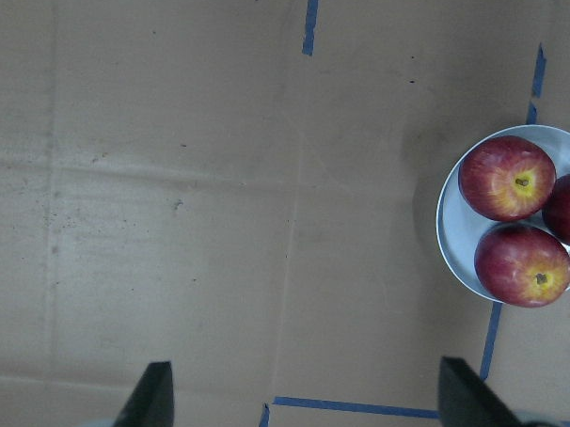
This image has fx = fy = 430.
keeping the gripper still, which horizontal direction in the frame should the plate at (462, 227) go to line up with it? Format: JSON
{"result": "left"}
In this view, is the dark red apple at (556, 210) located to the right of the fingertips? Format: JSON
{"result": true}
